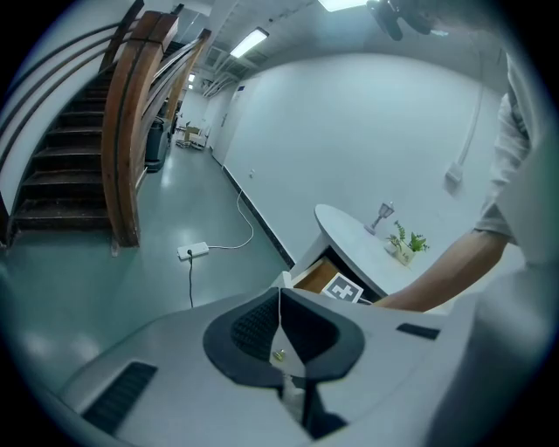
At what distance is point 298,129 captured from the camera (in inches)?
45.05

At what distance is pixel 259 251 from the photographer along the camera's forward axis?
4.050 ft

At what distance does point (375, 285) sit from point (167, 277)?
1028 millimetres

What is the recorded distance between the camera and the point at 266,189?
4.931 ft

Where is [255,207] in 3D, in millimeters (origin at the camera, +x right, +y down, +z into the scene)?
(-324, -208, 1680)

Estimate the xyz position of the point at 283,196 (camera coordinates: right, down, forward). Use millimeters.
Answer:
(29, -269, 1315)

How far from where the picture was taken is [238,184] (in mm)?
2008

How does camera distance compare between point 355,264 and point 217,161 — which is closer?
point 355,264

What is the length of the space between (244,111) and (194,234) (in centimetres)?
238.3

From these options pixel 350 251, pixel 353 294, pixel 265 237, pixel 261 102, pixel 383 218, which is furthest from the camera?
pixel 261 102

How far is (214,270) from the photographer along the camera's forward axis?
864 mm

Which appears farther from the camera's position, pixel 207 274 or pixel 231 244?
pixel 231 244

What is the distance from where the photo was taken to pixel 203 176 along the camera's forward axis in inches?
75.91

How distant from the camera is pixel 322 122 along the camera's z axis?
953 millimetres

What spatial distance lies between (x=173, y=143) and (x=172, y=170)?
6.617 feet

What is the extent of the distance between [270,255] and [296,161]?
936 millimetres

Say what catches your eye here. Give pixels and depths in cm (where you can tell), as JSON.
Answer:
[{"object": "wooden staircase", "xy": [122, 122]}, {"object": "power strip", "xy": [195, 251], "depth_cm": 87.1}]

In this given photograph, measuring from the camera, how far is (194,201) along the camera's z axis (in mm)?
1354
